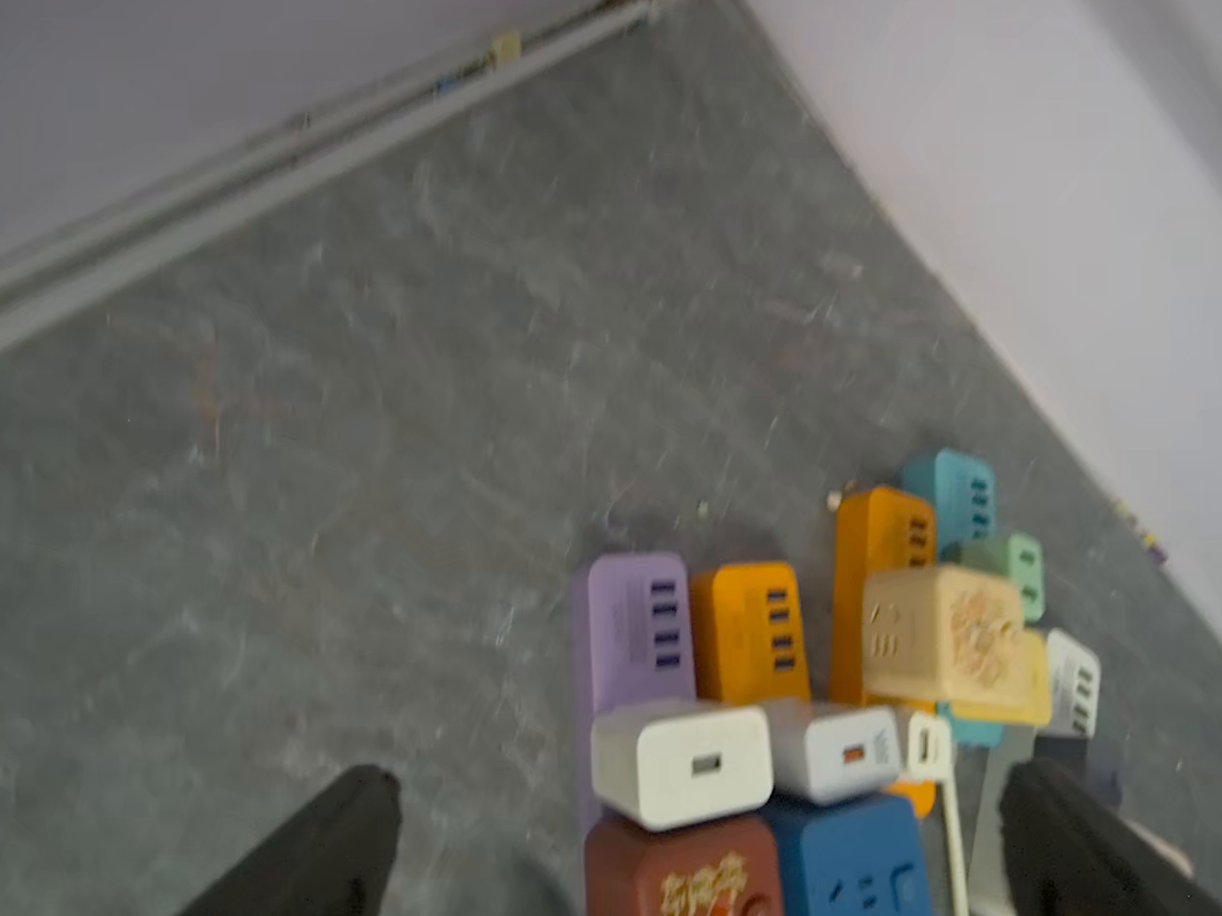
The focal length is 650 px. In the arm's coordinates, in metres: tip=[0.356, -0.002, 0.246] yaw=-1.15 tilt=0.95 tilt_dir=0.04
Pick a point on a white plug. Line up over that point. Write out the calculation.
White plug: at (681, 765)
Spot straight below the gripper: (446, 741)
Offset right in the image ≈ 0.068 m
Offset up in the image ≈ -0.005 m
Image right, in the arm's axes = (cos(yaw), sin(yaw)) = (cos(-1.15), sin(-1.15)) = (0.408, -0.913)
Image up, in the arm's axes = (-sin(yaw), cos(yaw)) = (0.913, 0.408)
Move = offset right × image right + offset up × image up = 0.068 × (0.408, -0.913) + (-0.005) × (0.913, 0.408) = (0.023, -0.064) m
Target = tip + move = (0.356, -0.002) + (0.023, -0.064) = (0.379, -0.066) m
Length of the move = √(0.023² + (-0.064)²) = 0.068 m
Lined up already (within 0.02 m)? 0.068 ≥ 0.02, so no
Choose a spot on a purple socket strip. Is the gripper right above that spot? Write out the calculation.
Purple socket strip: at (634, 626)
Spot straight below the gripper: (446, 741)
Offset right in the image ≈ 0.072 m
Offset up in the image ≈ 0.046 m
Image right, in the arm's axes = (cos(yaw), sin(yaw)) = (cos(-1.15), sin(-1.15)) = (0.408, -0.913)
Image up, in the arm's axes = (-sin(yaw), cos(yaw)) = (0.913, 0.408)
Move = offset right × image right + offset up × image up = 0.072 × (0.408, -0.913) + 0.046 × (0.913, 0.408) = (0.071, -0.047) m
Target = tip + move = (0.356, -0.002) + (0.071, -0.047) = (0.427, -0.049) m
Length of the move = √(0.071² + (-0.047)²) = 0.085 m
Lined up (within 0.02 m)? 0.085 ≥ 0.02, so no
